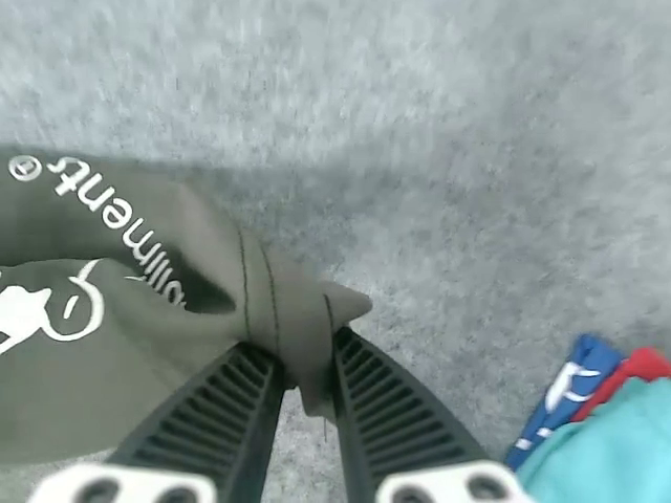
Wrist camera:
1. Is the surface at column 319, row 475 nearer to the camera than the surface at column 317, row 372, or the other way round?
The surface at column 317, row 372, I think.
2. From where this photo was taken, how far away is the surface at column 208, row 387? In inches, please. Roughly is fine.
About 4 inches from the camera.
3. Estimate how far from the lens the surface at column 534, row 380 is. In inches, please. Roughly is fine.
Around 10 inches.
